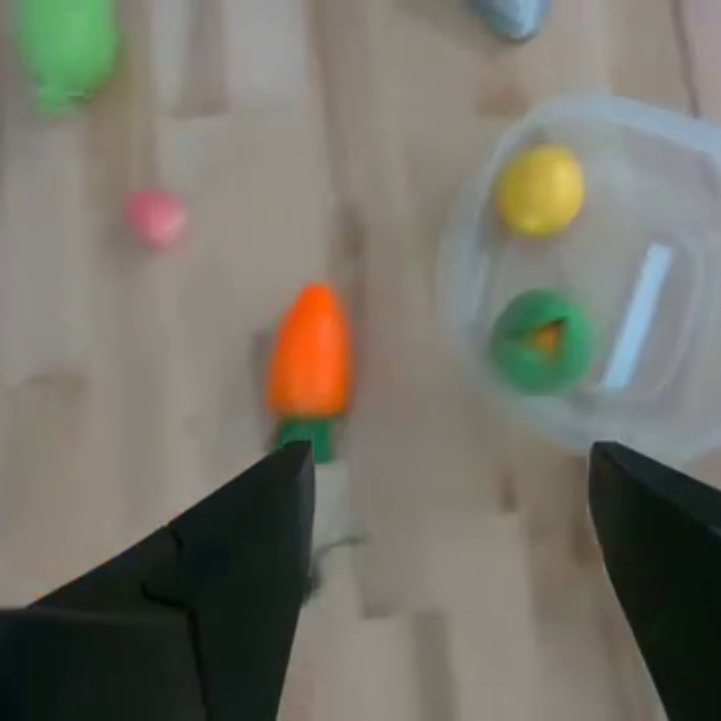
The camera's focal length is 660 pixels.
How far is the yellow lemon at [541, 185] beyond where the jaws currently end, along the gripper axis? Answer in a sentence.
The gripper's remaining advance to be level with the yellow lemon at [541, 185] is 9.3 in.
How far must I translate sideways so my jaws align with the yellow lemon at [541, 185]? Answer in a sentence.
The horizontal offset in the image from the tool tip to the yellow lemon at [541, 185] is 2.2 in to the right.
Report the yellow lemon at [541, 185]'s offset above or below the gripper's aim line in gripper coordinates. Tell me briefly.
Move 0.9 in up.
